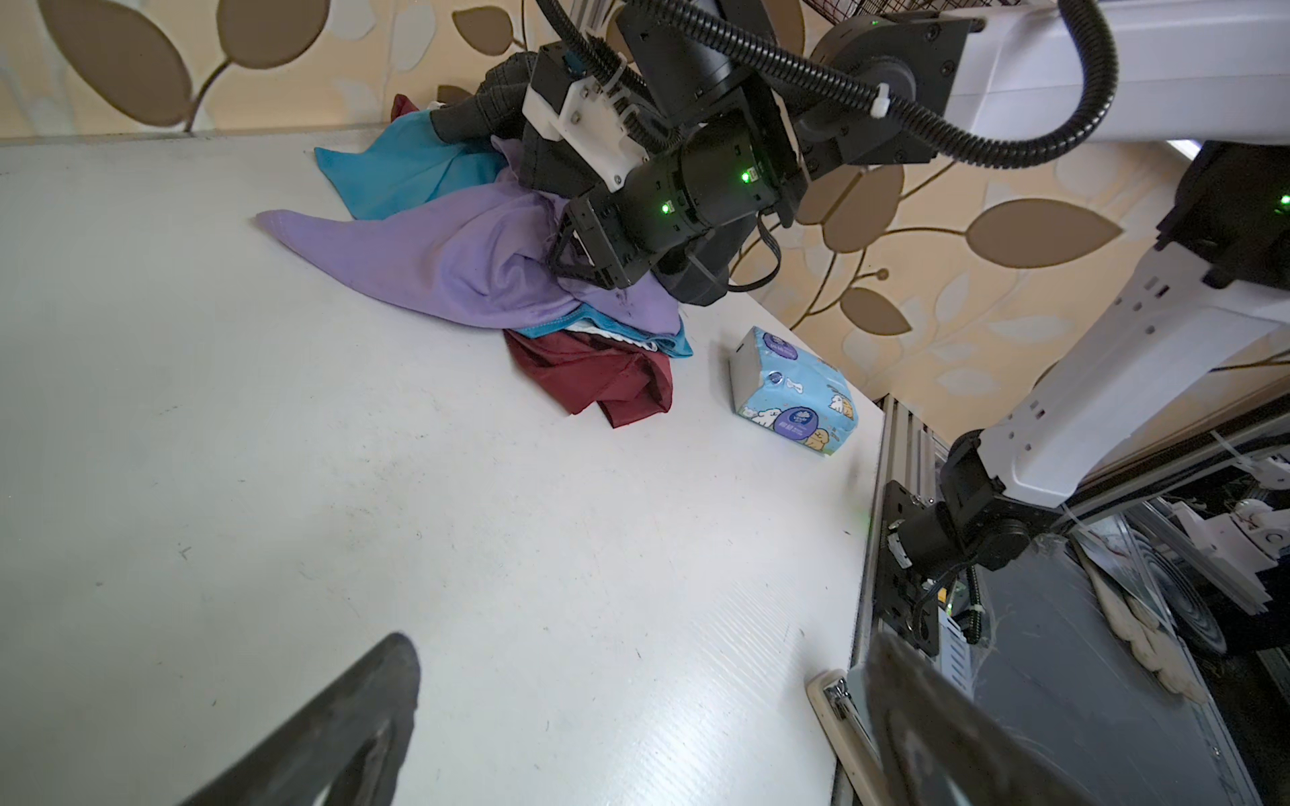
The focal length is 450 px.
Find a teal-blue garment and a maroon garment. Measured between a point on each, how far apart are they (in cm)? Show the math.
Teal-blue garment: pixel (410, 169), depth ≈ 46.1 cm
Maroon garment: pixel (584, 367), depth ≈ 41.5 cm
Gap across the image ≈ 26.7 cm
Depth gap = 46.1 - 41.5 = 4.6 cm
Straight-line distance = √(gap across the image² + depth gap²) = √(26.7² + 4.6²) = 27.1 cm
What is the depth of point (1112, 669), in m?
0.567
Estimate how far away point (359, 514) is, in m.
0.278
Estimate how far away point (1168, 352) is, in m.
0.300
